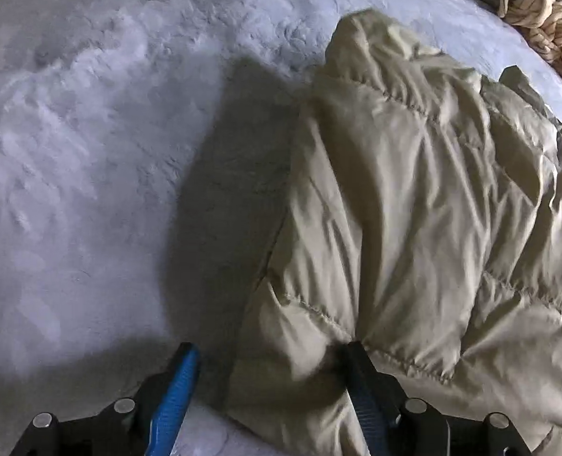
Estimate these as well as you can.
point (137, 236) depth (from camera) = 5 in
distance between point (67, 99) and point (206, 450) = 9 in
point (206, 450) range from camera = 4 in
